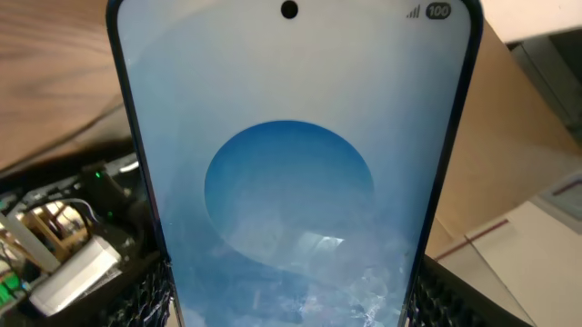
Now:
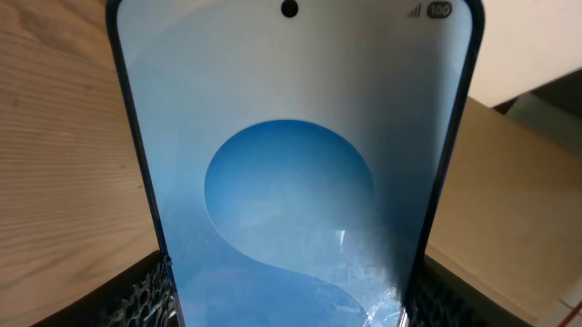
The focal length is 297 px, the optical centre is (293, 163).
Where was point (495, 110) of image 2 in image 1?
[505, 45]
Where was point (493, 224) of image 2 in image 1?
[455, 158]
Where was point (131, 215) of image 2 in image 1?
[99, 31]
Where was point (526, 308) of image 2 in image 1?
[451, 231]
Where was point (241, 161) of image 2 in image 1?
moved
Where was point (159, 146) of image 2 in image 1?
moved
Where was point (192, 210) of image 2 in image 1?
moved
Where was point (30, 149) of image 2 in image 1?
out of view
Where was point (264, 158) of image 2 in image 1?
moved
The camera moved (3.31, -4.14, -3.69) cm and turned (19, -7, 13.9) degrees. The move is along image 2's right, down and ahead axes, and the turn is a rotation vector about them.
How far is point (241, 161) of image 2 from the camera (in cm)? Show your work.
Match in image 1: it moved, so can't triangulate
Depth ≈ 7.3 cm
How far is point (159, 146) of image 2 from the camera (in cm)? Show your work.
Match in image 1: it moved, so can't triangulate
Depth ≈ 7.2 cm
